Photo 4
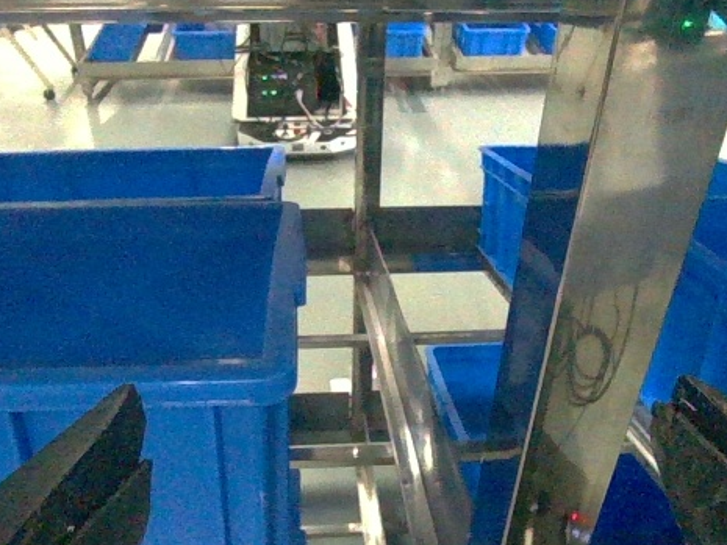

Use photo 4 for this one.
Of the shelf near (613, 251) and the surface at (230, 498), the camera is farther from the surface at (230, 498).
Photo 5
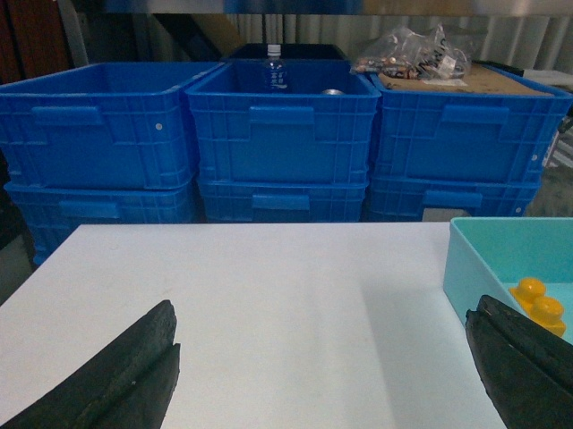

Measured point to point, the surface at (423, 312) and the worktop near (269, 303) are 19.0 centimeters apart.
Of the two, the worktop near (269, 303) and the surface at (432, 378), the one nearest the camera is the surface at (432, 378).
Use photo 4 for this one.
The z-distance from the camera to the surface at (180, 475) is 33.7 centimeters.
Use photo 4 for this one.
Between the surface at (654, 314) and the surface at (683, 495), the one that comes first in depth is the surface at (683, 495).
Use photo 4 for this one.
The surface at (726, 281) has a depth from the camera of 45.4 centimeters.
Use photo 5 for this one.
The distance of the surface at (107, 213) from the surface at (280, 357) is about 41.3 centimeters.
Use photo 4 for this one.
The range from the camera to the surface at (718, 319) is 46.6 centimeters.
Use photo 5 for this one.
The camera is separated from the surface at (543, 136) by 62.1 centimeters.
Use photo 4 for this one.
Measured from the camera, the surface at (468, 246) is 105.3 centimeters away.
